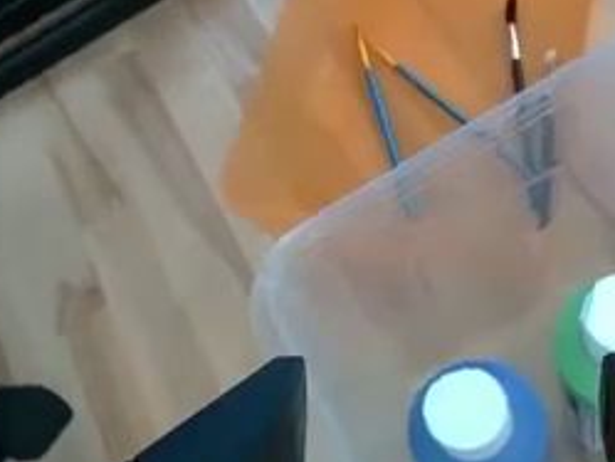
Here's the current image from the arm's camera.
Q: How far back from the lens is point (164, 13)? I need it in inches.
A: around 24.7 in
Q: Depth check: which is nearer the camera, point (270, 90) or point (297, 268)?
A: point (297, 268)
Q: is the camera less than 9 in away from point (292, 337)
(Y/N)
A: N
Q: Camera distance of point (62, 381)? I need it in inches.
A: around 20.0 in
Q: Tell me how far into the scene point (359, 436) sits, measured from the camera. I need it in inches.
A: around 11.4 in
Q: How far away does point (35, 228) sit from the point where this was shot? I need it in inches.
A: around 22.5 in
Q: how far away is point (292, 337) from point (297, 268)
I need it in inches.
A: around 1.2 in
Q: What's the distance between point (270, 90) and point (359, 436)? I need it in inches.
A: around 10.4 in
